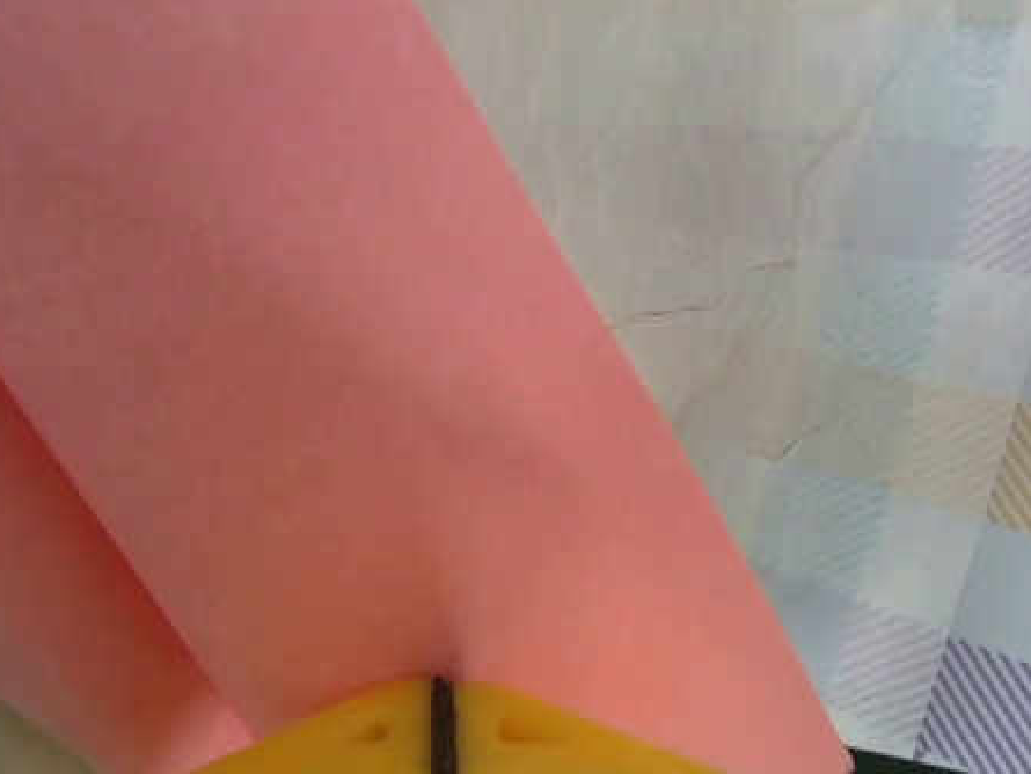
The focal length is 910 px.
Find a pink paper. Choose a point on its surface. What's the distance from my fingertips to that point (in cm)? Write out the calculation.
Where the fingertips would meet: at (444, 731), depth ~ 9.3 cm
Pink paper: at (133, 72), depth ~ 5.9 cm
Ahead = object depth - fingertip depth = 5.9 - 9.3 = -3.4 cm
Right of the fingertips ~ -2.1 cm
Down from the fingertips ~ -5.6 cm
Total distance = sqrt(ahead**2 + right**2 + down**2) = sqrt((-3.4)**2 + (-2.1)**2 + (-5.6)**2) = 6.9 cm
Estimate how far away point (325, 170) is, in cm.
6.6
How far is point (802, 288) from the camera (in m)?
0.215
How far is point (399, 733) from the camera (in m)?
0.077
